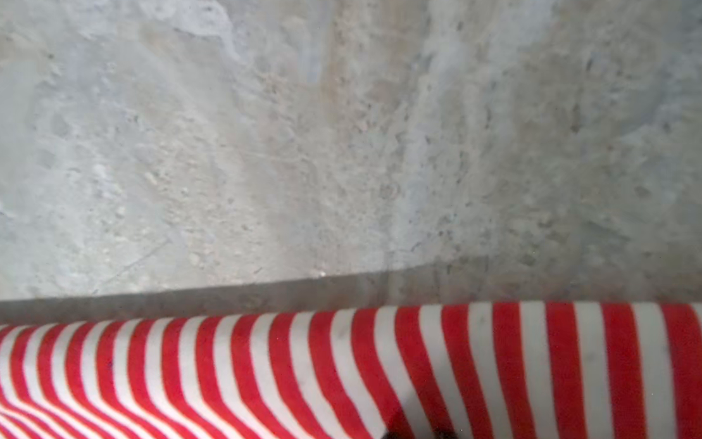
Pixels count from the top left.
Pixel <687, 166> has a depth from the camera of 0.065 m.
Pixel <382, 226> lies at roughly 0.087 m from the camera.
Pixel <4, 8> sits deeper in the scene than pixel <593, 278>, by 0.030 m.
